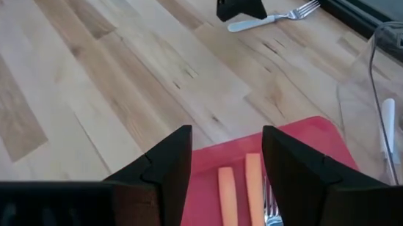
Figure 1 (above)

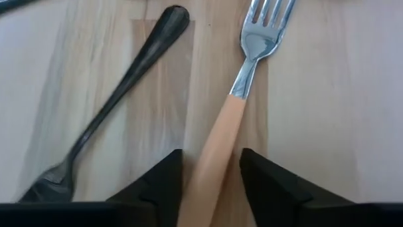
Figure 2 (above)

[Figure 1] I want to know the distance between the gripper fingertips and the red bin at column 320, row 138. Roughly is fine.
8 in.
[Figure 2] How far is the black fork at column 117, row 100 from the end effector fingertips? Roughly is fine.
It measures 2 in.
